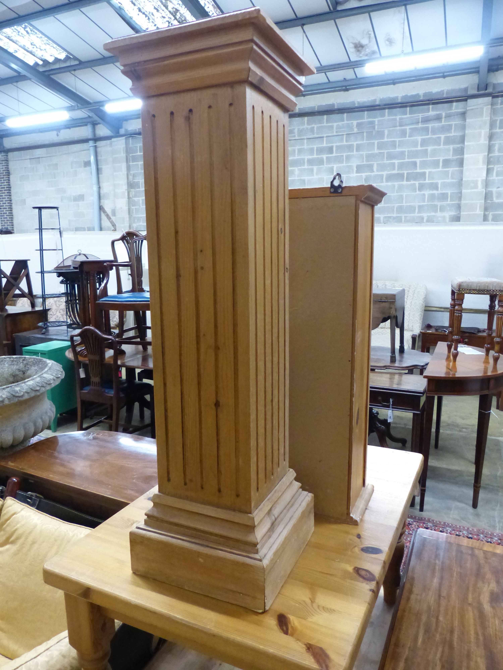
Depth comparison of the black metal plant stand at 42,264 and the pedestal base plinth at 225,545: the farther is the black metal plant stand.
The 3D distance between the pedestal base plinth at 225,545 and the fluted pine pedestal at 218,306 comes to 456mm.
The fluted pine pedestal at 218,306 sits 1179mm from the camera.
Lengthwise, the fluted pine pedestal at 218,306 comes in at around 1102mm.
